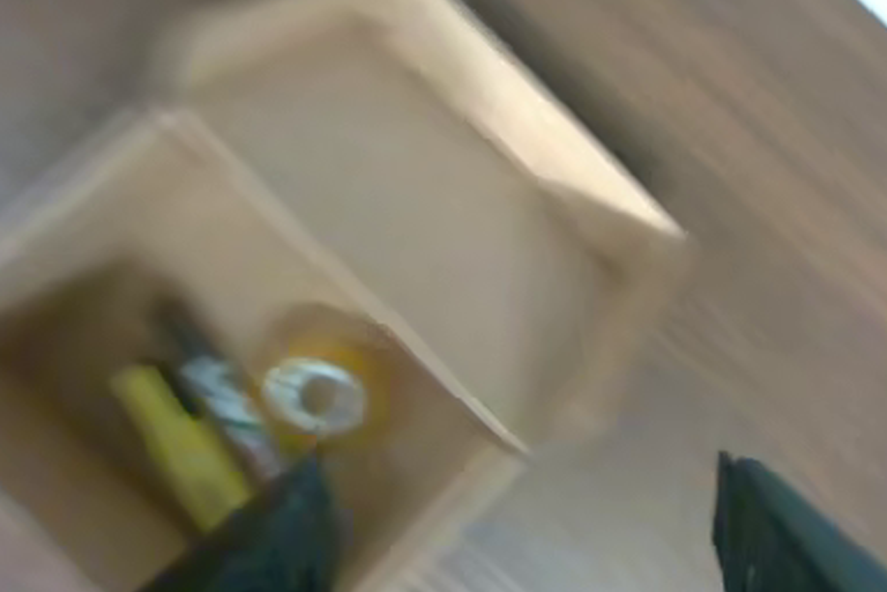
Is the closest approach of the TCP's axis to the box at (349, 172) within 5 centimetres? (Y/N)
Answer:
N
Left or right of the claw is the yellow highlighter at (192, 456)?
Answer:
left
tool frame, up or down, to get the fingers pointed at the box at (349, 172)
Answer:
down
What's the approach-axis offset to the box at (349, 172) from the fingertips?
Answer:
22.5 centimetres
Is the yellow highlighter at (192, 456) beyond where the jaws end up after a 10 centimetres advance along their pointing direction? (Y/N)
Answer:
Y
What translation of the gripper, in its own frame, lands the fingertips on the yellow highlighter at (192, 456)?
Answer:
16.3 centimetres left, 18.0 centimetres down, 20.4 centimetres forward
